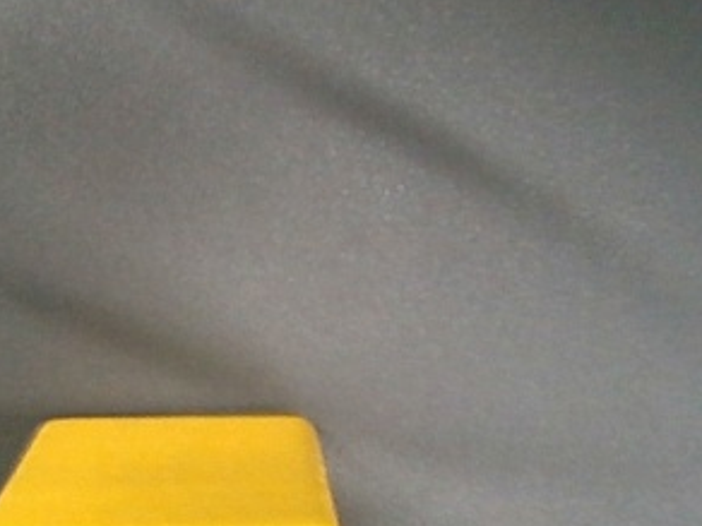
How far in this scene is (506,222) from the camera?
0.17 metres

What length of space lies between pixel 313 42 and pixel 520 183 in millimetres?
45

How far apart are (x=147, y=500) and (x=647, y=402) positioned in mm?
99

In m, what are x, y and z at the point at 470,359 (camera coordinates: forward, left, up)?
(0.176, -0.021, -0.018)

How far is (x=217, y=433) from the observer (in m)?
0.16

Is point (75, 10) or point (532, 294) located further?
point (532, 294)

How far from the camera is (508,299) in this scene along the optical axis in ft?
0.57

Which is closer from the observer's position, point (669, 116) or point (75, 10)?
point (75, 10)

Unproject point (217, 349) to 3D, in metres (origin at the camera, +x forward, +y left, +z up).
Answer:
(0.167, 0.024, -0.016)

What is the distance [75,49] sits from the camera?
0.15 meters

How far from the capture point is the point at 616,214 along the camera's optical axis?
0.18 m

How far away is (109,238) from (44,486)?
0.151 feet

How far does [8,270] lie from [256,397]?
50mm

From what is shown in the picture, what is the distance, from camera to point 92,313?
0.533 ft

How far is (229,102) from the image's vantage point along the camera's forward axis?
16.1 cm

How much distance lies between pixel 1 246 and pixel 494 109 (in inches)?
3.55

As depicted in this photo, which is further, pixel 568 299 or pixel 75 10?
pixel 568 299

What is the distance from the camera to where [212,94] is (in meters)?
0.16

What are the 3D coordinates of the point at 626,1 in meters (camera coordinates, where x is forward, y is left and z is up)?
(0.170, -0.047, 0.045)

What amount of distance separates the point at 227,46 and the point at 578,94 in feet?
0.20

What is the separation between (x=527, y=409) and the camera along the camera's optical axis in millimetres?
179
